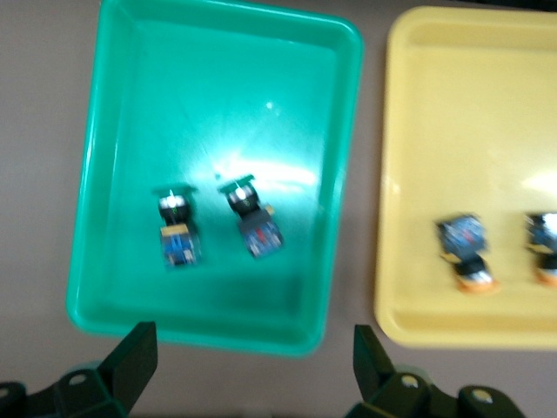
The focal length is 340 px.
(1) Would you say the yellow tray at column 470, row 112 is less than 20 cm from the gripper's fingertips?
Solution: no
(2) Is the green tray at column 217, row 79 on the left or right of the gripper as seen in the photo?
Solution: left
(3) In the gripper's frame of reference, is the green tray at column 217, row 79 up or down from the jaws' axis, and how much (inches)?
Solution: 6.8 in up
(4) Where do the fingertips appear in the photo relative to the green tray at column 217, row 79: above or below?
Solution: below
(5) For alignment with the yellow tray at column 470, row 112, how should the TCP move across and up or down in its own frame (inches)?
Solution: 8.5 in to the right, 5.5 in up
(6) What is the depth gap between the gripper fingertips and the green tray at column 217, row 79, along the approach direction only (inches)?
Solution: approx. 8.0 in
